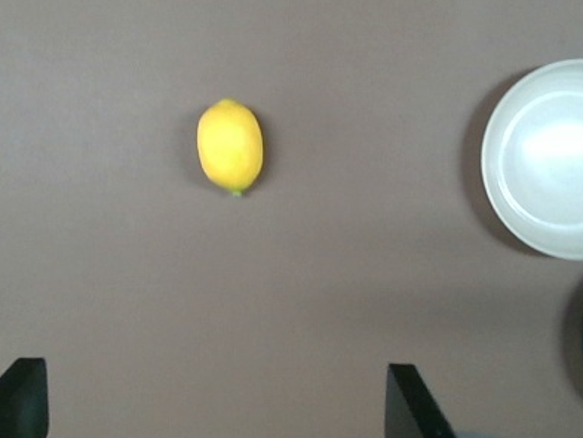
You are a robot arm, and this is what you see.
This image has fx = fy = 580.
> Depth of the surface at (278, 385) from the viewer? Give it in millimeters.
About 609 millimeters
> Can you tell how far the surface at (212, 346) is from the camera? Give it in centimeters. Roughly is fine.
About 60 centimeters
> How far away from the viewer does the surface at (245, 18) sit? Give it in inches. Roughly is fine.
About 23 inches
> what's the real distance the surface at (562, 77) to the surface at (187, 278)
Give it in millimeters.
About 431 millimeters
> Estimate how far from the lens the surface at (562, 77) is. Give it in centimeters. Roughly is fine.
About 58 centimeters
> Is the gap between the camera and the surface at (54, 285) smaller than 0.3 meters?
No
